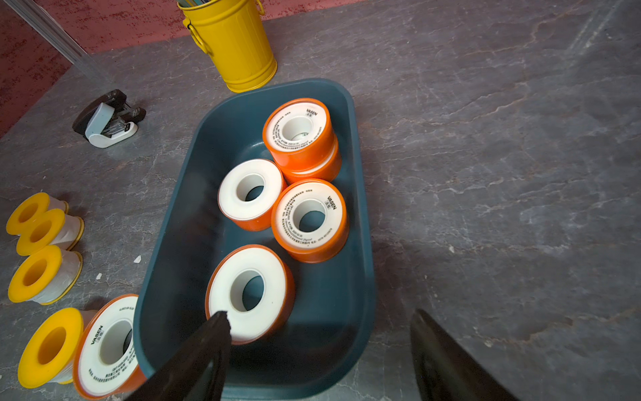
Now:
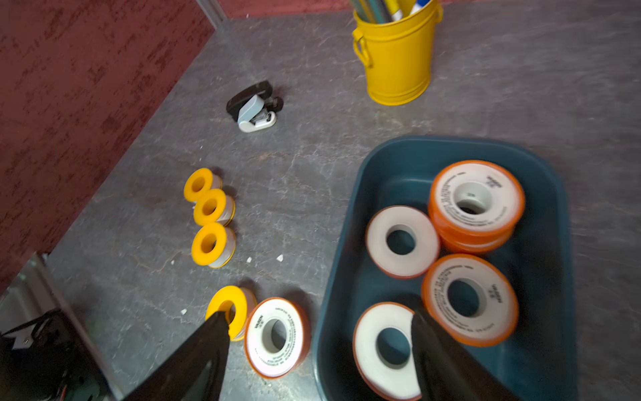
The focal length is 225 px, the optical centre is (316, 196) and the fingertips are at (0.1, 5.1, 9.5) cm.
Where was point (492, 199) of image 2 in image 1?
[312, 125]
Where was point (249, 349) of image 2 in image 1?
[80, 374]
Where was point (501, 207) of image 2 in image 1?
[318, 128]
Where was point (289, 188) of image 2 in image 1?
[149, 187]
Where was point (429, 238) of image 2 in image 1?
[274, 178]
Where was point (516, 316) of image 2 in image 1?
[345, 213]
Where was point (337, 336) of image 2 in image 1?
[179, 300]
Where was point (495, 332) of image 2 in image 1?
[332, 233]
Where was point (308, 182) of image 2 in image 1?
[171, 175]
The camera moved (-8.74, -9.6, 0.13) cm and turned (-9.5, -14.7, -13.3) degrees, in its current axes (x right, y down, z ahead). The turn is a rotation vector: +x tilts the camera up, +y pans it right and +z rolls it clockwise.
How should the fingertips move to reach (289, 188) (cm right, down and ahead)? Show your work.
Same point in image 1: (149, 187)
Lens distortion: small
Corrected for the turn = (149, 187) rotated by (9.5, 14.7, 13.3) degrees = (231, 125)
Shift in y = 125 - 188 = -63 px
Pixels from centre = 125 - 196 = -71 px
Depth = (focal length * move down - pixels from centre * move ahead) / shift = (225 * (-9.6) - (-71) * 0.13) / (-63) = (-2160 - (-9.23)) / (-63) = -2150.77 / (-63) = 34.1 cm
Right of the camera = (x - centre x) * depth / focal length = (289 - 316) * 34.1 / 225 = -4.1 cm
Down from the camera = (y - centre y) * depth / focal length = (188 - 196) * 34.1 / 225 = -1.2 cm
From the fingertips = (right, down, depth) - fingertips = (-4.1, -1.2, 34.1) - (0.1, 5.1, 9.5) = (-4.2, -6.3, 24.6) cm
Would closing now pinch that exact spot? no
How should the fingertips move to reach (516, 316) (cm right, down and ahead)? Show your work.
Same point in image 1: (345, 213)
Lens distortion: small
Corrected for the turn = (345, 213) rotated by (9.5, 14.7, 13.3) degrees = (406, 189)
Shift in y = 189 - 316 = -127 px
Pixels from centre = 189 - 196 = -7 px
Depth = (focal length * move down - pixels from centre * move ahead) / shift = (225 * (-9.6) - (-7) * 0.13) / (-127) = (-2160 - (-0.91)) / (-127) = -2159.09 / (-127) = 17.0 cm
Right of the camera ≈ 15.2 cm
Down from the camera ≈ 8.5 cm
From the fingertips = (right, down, depth) - fingertips = (15.2, 8.5, 17.0) - (0.1, 5.1, 9.5) = (15.1, 3.4, 7.5) cm
Would closing now pinch that exact spot? no
